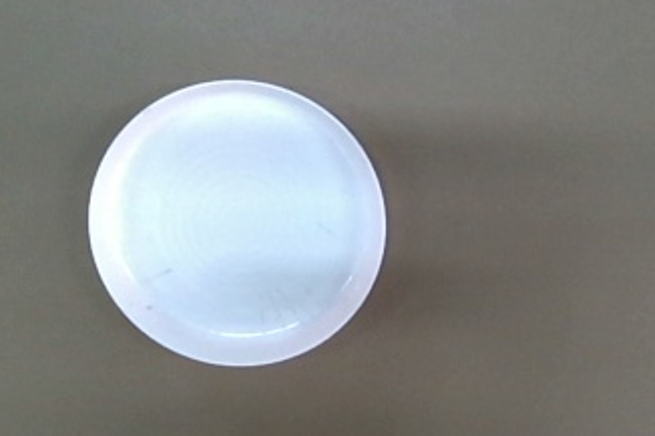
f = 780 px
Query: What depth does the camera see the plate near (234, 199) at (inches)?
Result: 19.7 in from the camera.
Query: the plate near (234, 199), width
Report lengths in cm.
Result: Maybe 18.5 cm.
